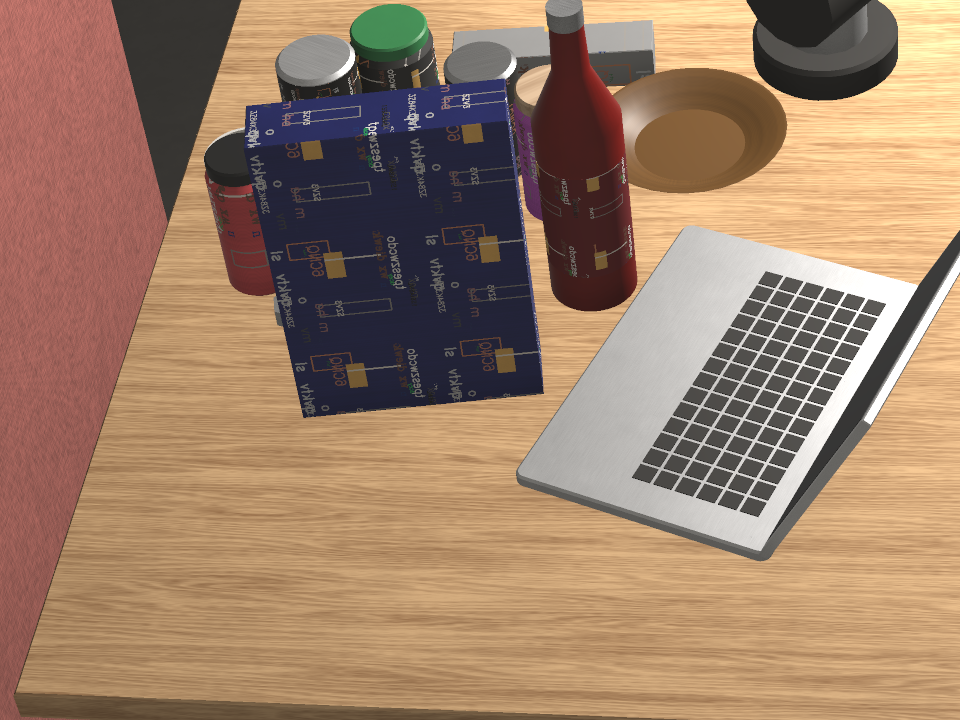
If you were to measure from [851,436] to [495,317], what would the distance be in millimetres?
370

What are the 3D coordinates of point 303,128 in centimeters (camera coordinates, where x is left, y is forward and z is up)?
(13.6, 208.1, 17.9)

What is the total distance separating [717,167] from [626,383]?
29.2 centimetres

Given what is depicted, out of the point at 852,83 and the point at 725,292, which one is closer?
the point at 725,292

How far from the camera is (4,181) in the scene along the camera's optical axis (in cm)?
265.5

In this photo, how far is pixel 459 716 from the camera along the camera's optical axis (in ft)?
6.680

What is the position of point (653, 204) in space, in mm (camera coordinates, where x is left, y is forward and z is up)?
(-156, 2424, 140)

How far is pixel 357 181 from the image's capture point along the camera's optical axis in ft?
6.881

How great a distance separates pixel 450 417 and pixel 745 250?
307mm

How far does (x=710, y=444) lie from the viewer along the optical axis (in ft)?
7.170

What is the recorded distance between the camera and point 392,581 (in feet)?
7.003

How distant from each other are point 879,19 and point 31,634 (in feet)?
3.453

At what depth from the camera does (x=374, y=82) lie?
248.3 centimetres

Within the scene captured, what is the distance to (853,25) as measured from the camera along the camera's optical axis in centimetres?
248.1

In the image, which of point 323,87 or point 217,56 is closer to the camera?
point 323,87

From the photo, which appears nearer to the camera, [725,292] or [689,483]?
[689,483]

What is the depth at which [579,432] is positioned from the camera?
2213 millimetres
